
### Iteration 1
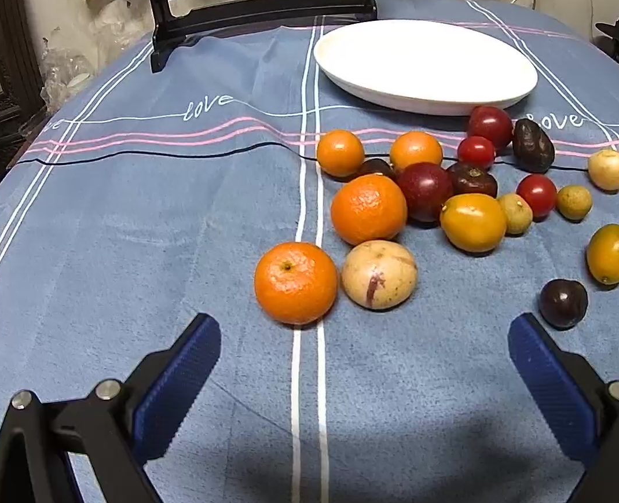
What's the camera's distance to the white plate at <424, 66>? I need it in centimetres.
36.7
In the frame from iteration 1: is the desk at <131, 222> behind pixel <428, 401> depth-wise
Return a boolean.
True

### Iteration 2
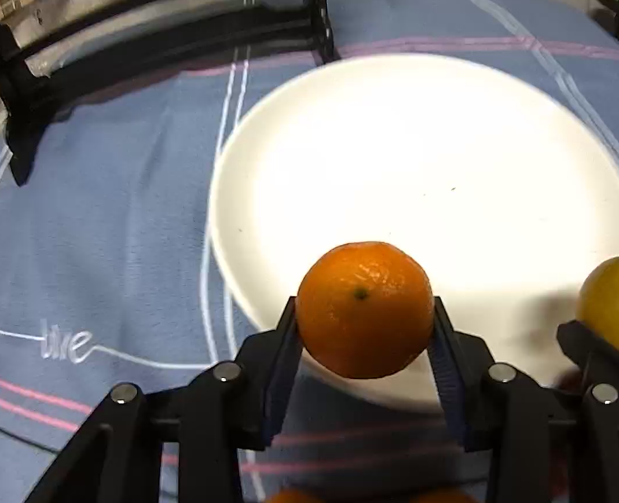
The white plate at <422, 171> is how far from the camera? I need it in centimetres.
21.7
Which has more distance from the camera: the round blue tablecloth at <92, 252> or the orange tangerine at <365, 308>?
round blue tablecloth

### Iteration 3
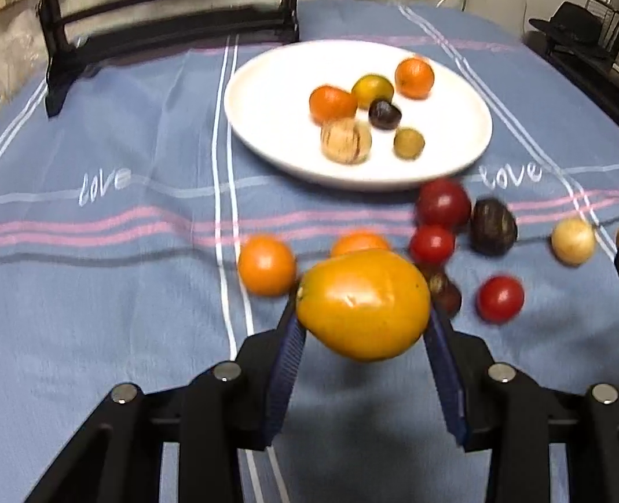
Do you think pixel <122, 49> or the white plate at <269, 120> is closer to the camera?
white plate at <269, 120>
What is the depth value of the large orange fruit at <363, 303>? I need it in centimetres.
10.0
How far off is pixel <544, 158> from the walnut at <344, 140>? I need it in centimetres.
21.7

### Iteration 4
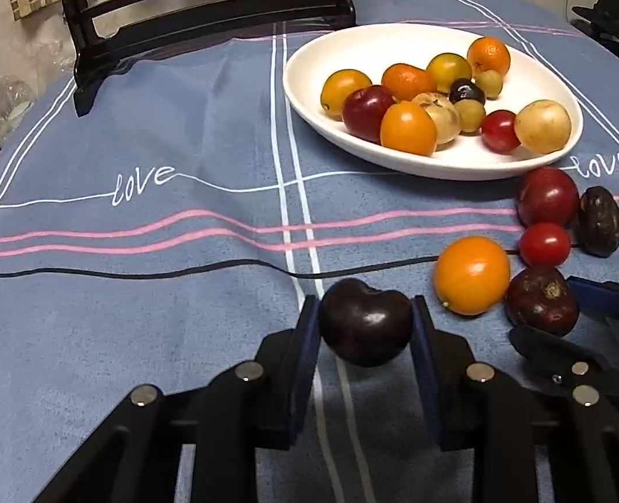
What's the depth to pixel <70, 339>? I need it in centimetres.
17.3
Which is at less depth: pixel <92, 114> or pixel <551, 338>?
pixel <551, 338>
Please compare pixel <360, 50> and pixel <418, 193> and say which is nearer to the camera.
pixel <418, 193>
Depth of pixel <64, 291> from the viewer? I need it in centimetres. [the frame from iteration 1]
22.0

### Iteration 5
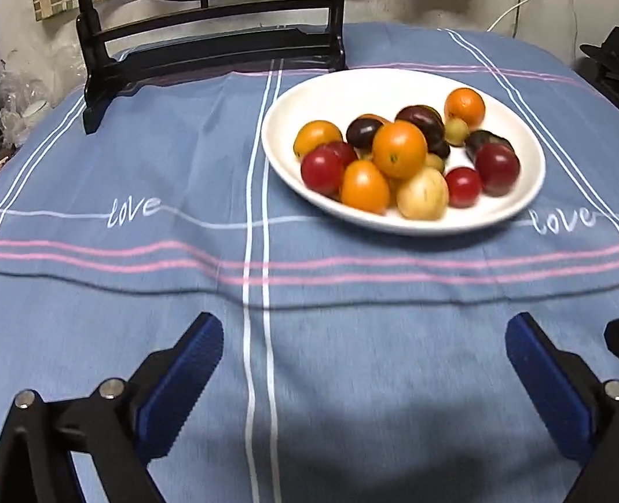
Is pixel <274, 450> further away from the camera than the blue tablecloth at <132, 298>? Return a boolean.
False
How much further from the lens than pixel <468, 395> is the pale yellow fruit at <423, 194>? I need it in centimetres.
5.1
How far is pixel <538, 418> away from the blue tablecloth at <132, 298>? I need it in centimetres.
27.1
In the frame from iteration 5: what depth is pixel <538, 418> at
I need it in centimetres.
15.9
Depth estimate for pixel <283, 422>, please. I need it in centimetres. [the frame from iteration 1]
16.1
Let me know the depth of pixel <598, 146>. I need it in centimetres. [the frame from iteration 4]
22.5
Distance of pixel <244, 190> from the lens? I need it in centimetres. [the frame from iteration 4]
23.5
